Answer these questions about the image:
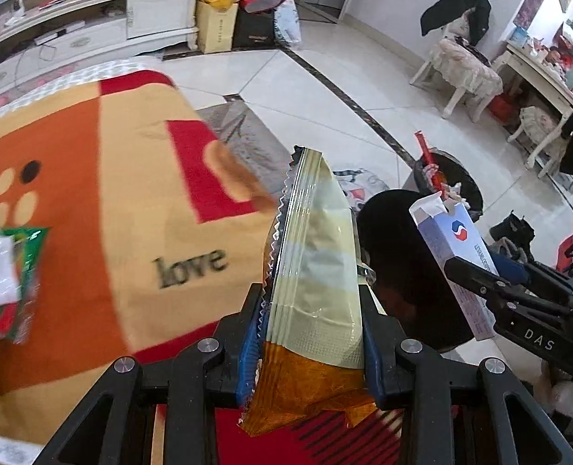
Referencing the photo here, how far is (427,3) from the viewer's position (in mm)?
1770

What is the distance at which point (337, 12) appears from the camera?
2775 millimetres

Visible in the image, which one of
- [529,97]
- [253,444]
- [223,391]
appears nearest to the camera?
[223,391]

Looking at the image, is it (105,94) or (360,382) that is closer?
(360,382)

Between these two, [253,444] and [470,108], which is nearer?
[253,444]

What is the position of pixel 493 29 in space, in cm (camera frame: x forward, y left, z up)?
(140.2, -165.8, 167.4)

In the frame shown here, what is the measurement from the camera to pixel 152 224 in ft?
0.726

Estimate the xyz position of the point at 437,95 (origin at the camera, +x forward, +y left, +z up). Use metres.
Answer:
(1.965, -1.262, 1.172)

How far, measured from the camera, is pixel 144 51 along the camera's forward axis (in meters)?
1.243

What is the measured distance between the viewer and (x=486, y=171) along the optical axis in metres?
1.480

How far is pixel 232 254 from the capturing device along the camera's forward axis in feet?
0.734

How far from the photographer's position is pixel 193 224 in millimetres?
230

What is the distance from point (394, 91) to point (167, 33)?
1576mm

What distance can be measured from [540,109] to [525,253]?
1577 millimetres

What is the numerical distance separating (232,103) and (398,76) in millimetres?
1556

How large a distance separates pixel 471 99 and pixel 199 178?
253.5 centimetres

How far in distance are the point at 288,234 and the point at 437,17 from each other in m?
2.366

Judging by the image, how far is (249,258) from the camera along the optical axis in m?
0.225

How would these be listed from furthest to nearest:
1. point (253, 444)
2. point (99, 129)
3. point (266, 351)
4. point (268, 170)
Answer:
1. point (268, 170)
2. point (99, 129)
3. point (253, 444)
4. point (266, 351)

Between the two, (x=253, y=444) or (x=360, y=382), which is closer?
(x=360, y=382)

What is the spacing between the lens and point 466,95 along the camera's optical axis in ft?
6.204

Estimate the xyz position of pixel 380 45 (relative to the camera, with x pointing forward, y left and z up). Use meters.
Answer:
(2.434, -0.969, 2.002)

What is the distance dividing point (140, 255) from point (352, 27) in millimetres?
3538
